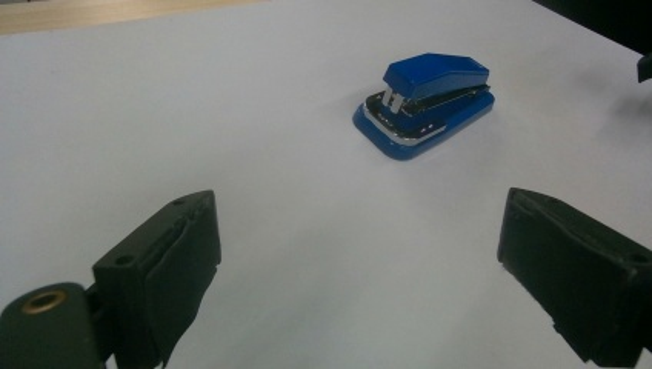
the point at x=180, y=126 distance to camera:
223 mm.
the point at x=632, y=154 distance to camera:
299 mm.
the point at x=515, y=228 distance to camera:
85 mm.
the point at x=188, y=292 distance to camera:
77 mm.
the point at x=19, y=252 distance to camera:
157 mm.
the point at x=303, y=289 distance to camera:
170 mm.
